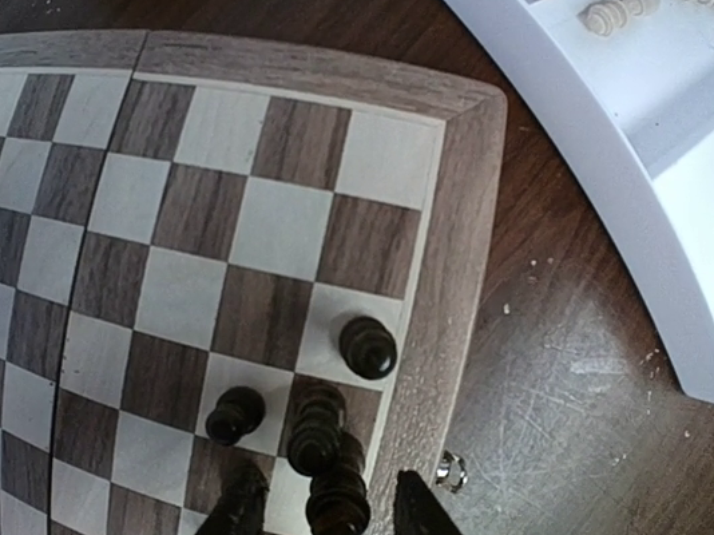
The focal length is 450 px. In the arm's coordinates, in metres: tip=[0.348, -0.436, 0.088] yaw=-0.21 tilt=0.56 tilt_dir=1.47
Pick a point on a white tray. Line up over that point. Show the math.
White tray: at (638, 104)
Where the gripper would land: (330, 488)
Error right in the picture ~ 0.139 m
Error up in the picture ~ 0.134 m
Picture right, in the arm's axes = (cos(yaw), sin(yaw)) = (cos(-0.21), sin(-0.21)) = (0.978, -0.208)
Picture up, in the arm's axes = (-sin(yaw), cos(yaw)) = (0.208, 0.978)
Move = error right * picture right + error up * picture up = 0.139 * (0.978, -0.208) + 0.134 * (0.208, 0.978) = (0.164, 0.102) m
Goal = tip + move = (0.348, -0.436) + (0.164, 0.102) = (0.512, -0.334) m
Distance to move = sqrt(0.164**2 + 0.102**2) = 0.193 m
Lined up before moving (within 0.02 m)? 0.193 >= 0.02, so no
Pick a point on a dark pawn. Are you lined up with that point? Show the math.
Dark pawn: at (237, 415)
Where the gripper would land: (330, 488)
Error right in the picture ~ -0.027 m
Error up in the picture ~ 0.013 m
Picture right, in the arm's axes = (cos(yaw), sin(yaw)) = (cos(-0.21), sin(-0.21)) = (0.978, -0.208)
Picture up, in the arm's axes = (-sin(yaw), cos(yaw)) = (0.208, 0.978)
Move = error right * picture right + error up * picture up = -0.027 * (0.978, -0.208) + 0.013 * (0.208, 0.978) = (-0.024, 0.018) m
Goal = tip + move = (0.348, -0.436) + (-0.024, 0.018) = (0.324, -0.418) m
Distance to move = sqrt((-0.024)**2 + 0.018**2) = 0.030 m
Lined up (within 0.02 m)? 0.030 >= 0.02, so no
